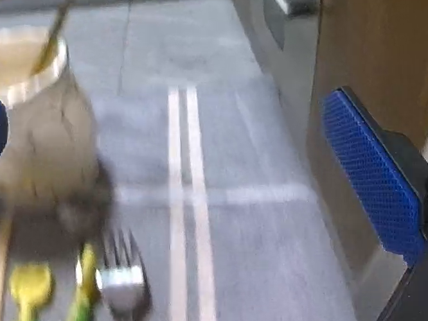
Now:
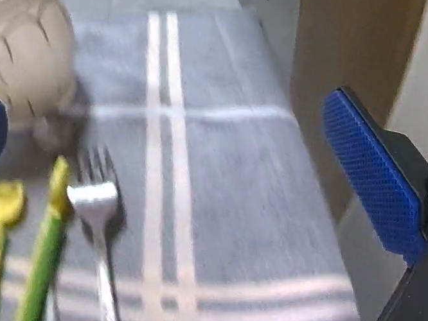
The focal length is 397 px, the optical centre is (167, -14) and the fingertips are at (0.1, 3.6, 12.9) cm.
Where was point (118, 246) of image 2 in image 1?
out of view
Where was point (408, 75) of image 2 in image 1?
out of view
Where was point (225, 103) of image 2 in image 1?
[246, 183]
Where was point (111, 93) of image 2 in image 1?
[133, 175]
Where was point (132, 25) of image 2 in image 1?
[151, 102]
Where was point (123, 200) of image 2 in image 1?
[149, 284]
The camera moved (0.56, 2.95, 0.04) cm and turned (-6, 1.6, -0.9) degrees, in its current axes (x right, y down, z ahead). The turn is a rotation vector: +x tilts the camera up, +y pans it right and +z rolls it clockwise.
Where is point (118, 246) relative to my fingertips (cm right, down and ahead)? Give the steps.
In image 1: out of view, so can't triangulate
Estimated depth ≈ 15.9 cm
Right of the camera ≈ -2.4 cm
Down from the camera ≈ 12.4 cm
Offset = (right, down, depth) - fingertips = (-2.4, 12.4, 15.9) - (0.1, 3.6, 12.9) = (-2.5, 8.8, 3.0) cm
Between the fingers? no
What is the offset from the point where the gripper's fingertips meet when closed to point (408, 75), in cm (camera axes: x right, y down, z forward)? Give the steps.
In image 1: out of view, so can't triangulate
Estimated depth ≈ 18.6 cm
Right of the camera ≈ 13.3 cm
Down from the camera ≈ 4.9 cm
Offset = (right, down, depth) - fingertips = (13.3, 4.9, 18.6) - (0.1, 3.6, 12.9) = (13.2, 1.3, 5.7) cm
Between the fingers? no
